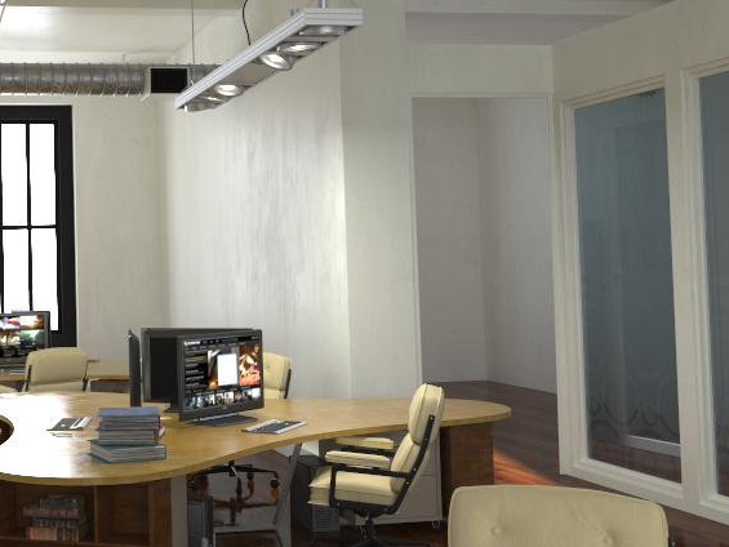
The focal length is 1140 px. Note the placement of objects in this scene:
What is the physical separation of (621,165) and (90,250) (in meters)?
8.17

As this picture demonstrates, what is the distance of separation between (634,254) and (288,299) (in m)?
2.97

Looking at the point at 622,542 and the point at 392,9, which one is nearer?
the point at 622,542

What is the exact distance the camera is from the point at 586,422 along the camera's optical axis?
955 cm

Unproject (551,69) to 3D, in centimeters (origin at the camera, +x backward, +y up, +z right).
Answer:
(-964, 164, 145)

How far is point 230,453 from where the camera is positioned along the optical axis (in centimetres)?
594

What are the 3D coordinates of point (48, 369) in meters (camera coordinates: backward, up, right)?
(-9.58, -0.84, -2.68)

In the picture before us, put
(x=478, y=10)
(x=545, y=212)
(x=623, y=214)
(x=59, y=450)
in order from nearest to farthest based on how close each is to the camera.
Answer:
(x=59, y=450)
(x=623, y=214)
(x=478, y=10)
(x=545, y=212)

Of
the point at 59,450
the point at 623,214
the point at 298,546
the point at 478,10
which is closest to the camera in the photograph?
the point at 59,450

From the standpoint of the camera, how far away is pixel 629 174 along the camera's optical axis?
8.92 meters

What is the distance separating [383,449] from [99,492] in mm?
1981

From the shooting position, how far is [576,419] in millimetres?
9584

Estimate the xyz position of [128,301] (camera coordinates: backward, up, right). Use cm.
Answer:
(-1523, -39, -315)

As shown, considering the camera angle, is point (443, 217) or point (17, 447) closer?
point (17, 447)

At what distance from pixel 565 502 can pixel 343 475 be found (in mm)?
3093

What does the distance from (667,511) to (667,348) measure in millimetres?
1098

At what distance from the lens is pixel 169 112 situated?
14.7 m

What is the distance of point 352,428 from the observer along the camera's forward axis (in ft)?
22.5

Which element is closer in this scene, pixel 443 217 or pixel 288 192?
pixel 288 192

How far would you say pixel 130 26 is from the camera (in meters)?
12.6

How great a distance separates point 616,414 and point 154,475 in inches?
187

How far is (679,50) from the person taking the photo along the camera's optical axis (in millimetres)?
8213

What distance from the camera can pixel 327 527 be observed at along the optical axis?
7512 mm
